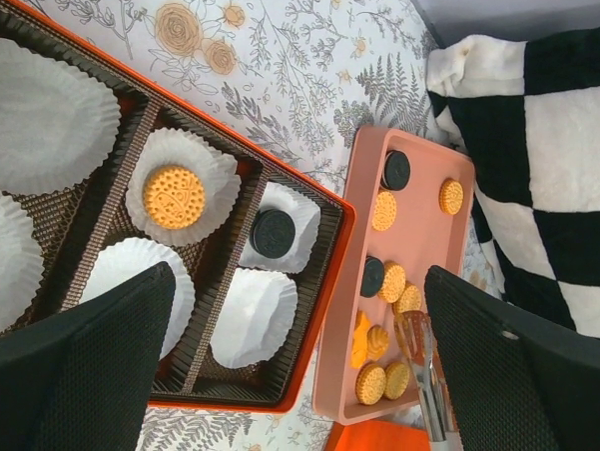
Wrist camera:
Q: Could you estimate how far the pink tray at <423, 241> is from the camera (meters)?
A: 0.58
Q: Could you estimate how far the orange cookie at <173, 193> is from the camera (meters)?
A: 0.33
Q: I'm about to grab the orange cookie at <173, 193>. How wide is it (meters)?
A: 0.05
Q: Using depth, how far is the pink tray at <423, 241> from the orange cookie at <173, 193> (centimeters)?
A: 36
